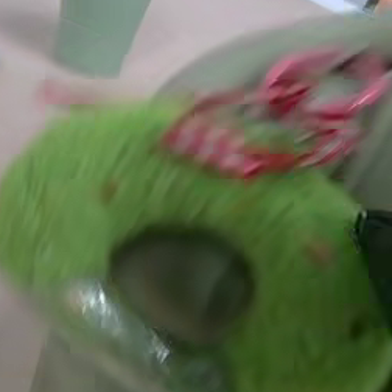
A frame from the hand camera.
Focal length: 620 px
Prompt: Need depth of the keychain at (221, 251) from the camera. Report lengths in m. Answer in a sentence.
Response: The keychain at (221, 251) sits 0.114 m from the camera.

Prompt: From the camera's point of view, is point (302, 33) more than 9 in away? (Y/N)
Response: N.

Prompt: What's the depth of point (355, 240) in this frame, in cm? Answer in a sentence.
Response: Point (355, 240) is at a depth of 11.1 cm.

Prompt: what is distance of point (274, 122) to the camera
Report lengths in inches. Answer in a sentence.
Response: From the lens, point (274, 122) is about 4.9 in away.

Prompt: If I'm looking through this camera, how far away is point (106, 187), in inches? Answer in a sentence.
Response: From where the picture was taken, point (106, 187) is about 4.8 in away.

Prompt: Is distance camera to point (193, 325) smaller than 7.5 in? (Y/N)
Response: Y.

